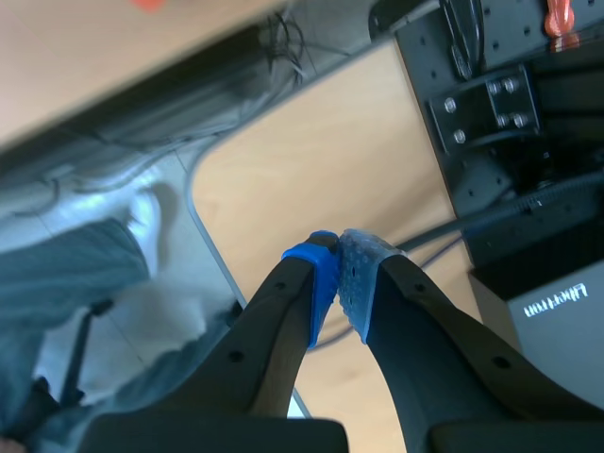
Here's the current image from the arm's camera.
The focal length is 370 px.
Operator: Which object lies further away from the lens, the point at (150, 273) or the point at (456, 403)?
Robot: the point at (150, 273)
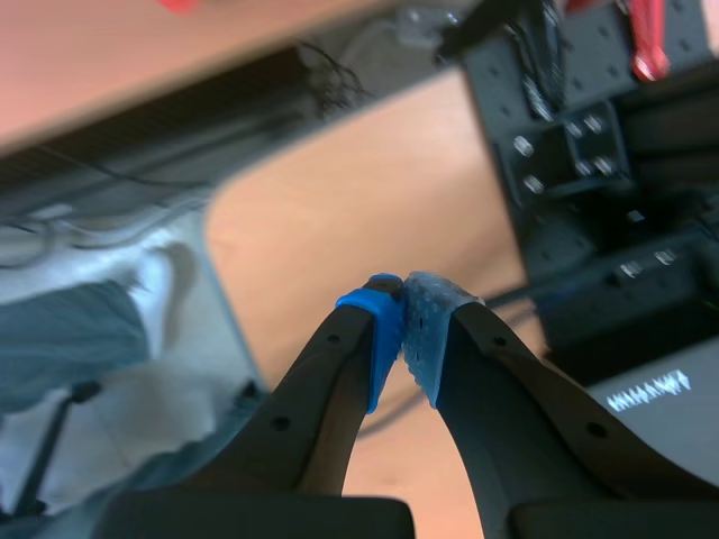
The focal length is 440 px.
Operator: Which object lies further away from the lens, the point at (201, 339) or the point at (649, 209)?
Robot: the point at (201, 339)
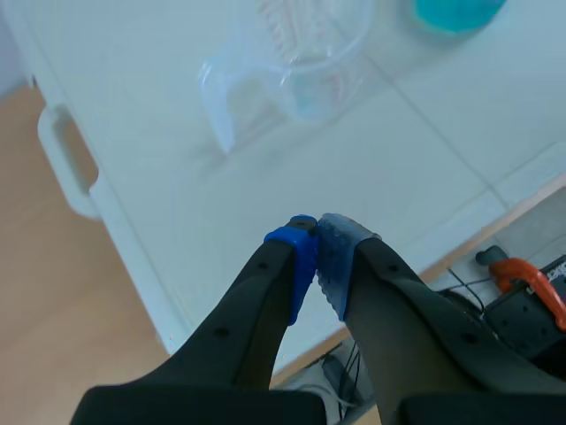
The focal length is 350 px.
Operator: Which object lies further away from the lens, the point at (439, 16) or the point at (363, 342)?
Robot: the point at (439, 16)
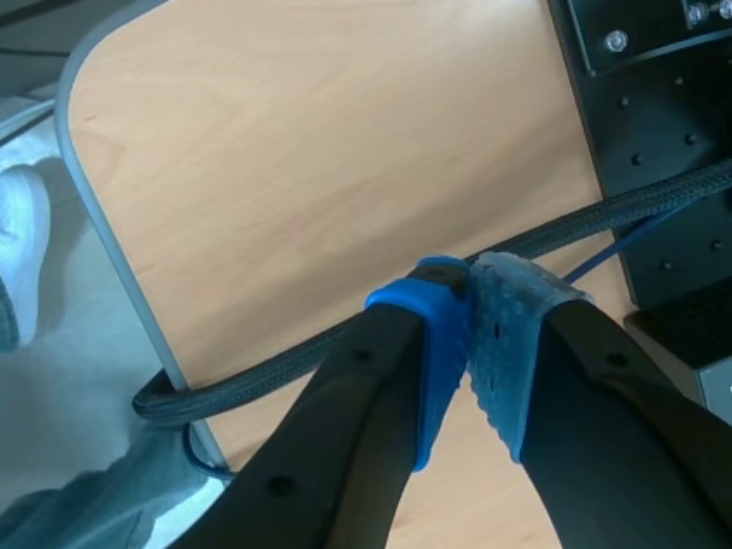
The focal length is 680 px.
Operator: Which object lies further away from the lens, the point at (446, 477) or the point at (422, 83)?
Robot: the point at (446, 477)
